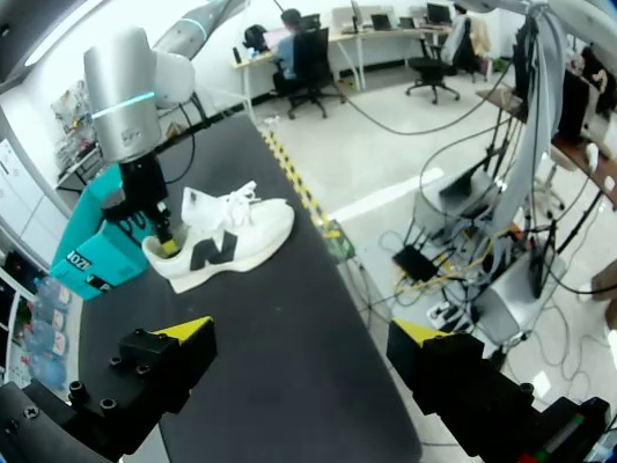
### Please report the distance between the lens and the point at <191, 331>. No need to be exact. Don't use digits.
eight centimetres

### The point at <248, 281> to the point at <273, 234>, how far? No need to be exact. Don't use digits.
ten centimetres

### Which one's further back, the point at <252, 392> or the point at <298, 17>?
the point at <298, 17>

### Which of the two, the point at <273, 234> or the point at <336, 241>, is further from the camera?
the point at <336, 241>

